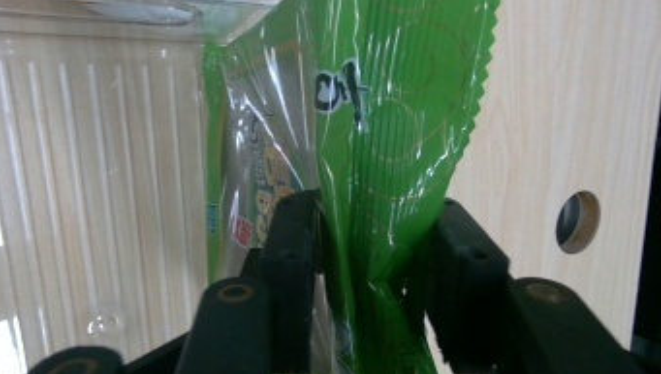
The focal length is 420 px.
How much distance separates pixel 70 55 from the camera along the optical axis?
172mm

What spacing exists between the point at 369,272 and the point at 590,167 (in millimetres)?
296

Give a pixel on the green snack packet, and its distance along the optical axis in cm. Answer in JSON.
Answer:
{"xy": [373, 113], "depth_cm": 7.8}

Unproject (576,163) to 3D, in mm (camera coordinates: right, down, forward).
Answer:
(178, -17, 305)

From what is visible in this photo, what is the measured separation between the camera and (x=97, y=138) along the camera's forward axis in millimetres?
180

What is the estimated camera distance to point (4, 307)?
0.577ft

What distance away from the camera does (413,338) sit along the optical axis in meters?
0.080

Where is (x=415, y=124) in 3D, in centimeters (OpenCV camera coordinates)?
(1.6, -1.1, 7.8)

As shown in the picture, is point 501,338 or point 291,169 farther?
point 291,169

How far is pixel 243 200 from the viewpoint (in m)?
0.154

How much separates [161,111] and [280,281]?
0.470 ft

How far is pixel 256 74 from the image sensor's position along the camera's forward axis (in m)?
0.125

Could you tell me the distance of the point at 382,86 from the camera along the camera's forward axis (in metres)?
0.077

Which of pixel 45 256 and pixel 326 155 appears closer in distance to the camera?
pixel 326 155

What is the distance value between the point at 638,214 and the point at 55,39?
41.3 cm

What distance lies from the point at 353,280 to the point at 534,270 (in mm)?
269

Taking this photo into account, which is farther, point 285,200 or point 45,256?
point 45,256

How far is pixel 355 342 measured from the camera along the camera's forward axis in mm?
82
